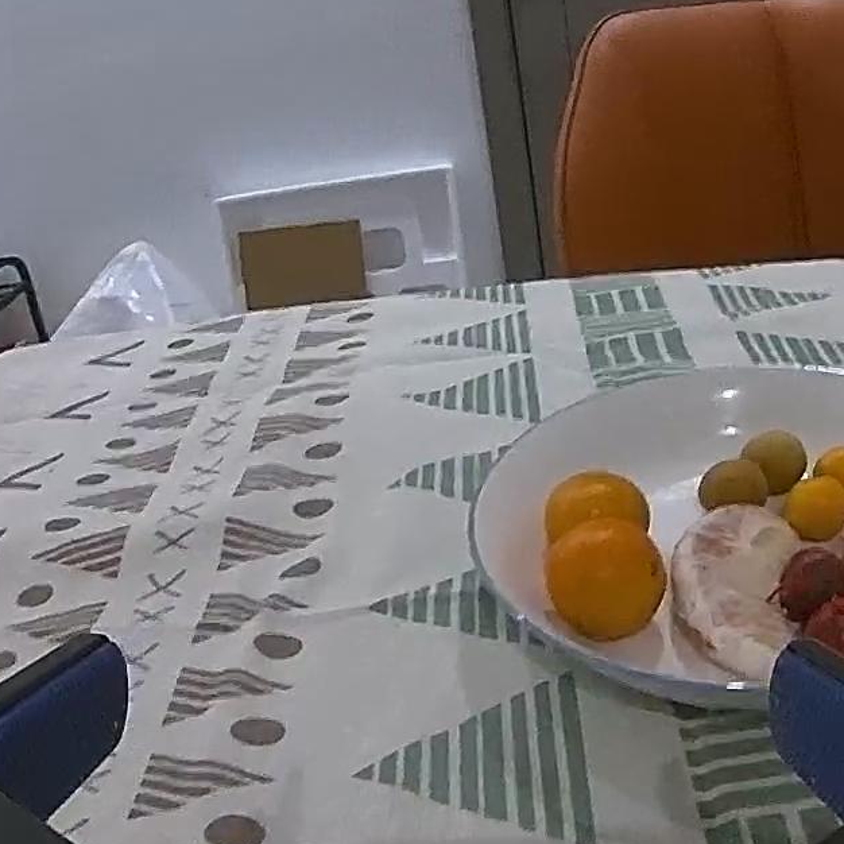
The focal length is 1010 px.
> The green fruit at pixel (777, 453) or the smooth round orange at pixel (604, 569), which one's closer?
smooth round orange
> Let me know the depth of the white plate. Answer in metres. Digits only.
0.420
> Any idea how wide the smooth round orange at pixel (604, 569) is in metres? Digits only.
0.039
